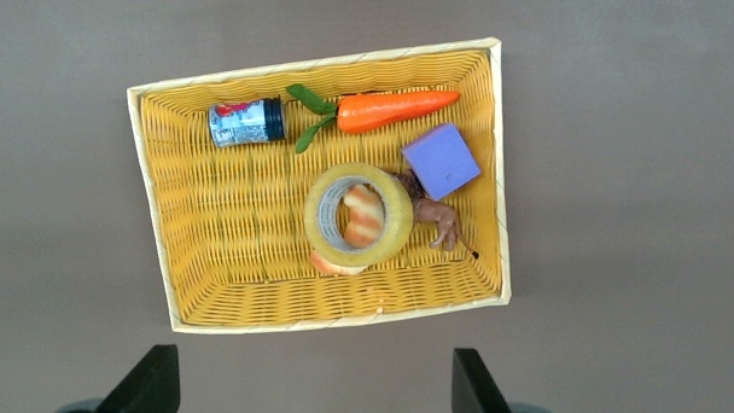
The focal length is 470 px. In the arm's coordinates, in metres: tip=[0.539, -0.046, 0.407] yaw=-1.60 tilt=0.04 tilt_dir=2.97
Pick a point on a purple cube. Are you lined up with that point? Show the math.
Purple cube: at (440, 160)
Spot straight below the gripper: (339, 192)
Offset right in the picture ≈ 0.108 m
Offset up in the picture ≈ 0.038 m
Picture right, in the arm's axes = (cos(yaw), sin(yaw)) = (cos(-1.60), sin(-1.60)) = (-0.029, -1.000)
Picture up, in the arm's axes = (-sin(yaw), cos(yaw)) = (1.000, -0.029)
Move = offset right * picture right + offset up * picture up = 0.108 * (-0.029, -1.000) + 0.038 * (1.000, -0.029) = (0.035, -0.109) m
Target = tip + move = (0.539, -0.046) + (0.035, -0.109) = (0.574, -0.155) m
Length of the move = sqrt(0.035^2 + (-0.109)^2) = 0.114 m
Lined up (within 0.02 m)? 0.114 >= 0.02, so no
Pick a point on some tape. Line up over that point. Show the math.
Tape: at (321, 230)
Spot straight below the gripper: (339, 192)
Offset right in the picture ≈ -0.020 m
Offset up in the picture ≈ -0.036 m
Picture right, in the arm's axes = (cos(yaw), sin(yaw)) = (cos(-1.60), sin(-1.60)) = (-0.029, -1.000)
Picture up, in the arm's axes = (-sin(yaw), cos(yaw)) = (1.000, -0.029)
Move = offset right * picture right + offset up * picture up = -0.020 * (-0.029, -1.000) + (-0.036) * (1.000, -0.029) = (-0.035, 0.021) m
Target = tip + move = (0.539, -0.046) + (-0.035, 0.021) = (0.504, -0.025) m
Length of the move = sqrt((-0.035)^2 + 0.021^2) = 0.041 m
Lined up already (within 0.02 m)? 0.041 >= 0.02, so no
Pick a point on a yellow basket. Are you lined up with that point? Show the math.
Yellow basket: at (233, 248)
Spot straight below the gripper: (339, 192)
Offset right in the picture ≈ -0.133 m
Offset up in the picture ≈ -0.073 m
Picture right, in the arm's axes = (cos(yaw), sin(yaw)) = (cos(-1.60), sin(-1.60)) = (-0.029, -1.000)
Picture up, in the arm's axes = (-sin(yaw), cos(yaw)) = (1.000, -0.029)
Move = offset right * picture right + offset up * picture up = -0.133 * (-0.029, -1.000) + (-0.073) * (1.000, -0.029) = (-0.069, 0.135) m
Target = tip + move = (0.539, -0.046) + (-0.069, 0.135) = (0.470, 0.089) m
Length of the move = sqrt((-0.069)^2 + 0.135^2) = 0.152 m
Lined up (within 0.02 m)? 0.152 >= 0.02, so no
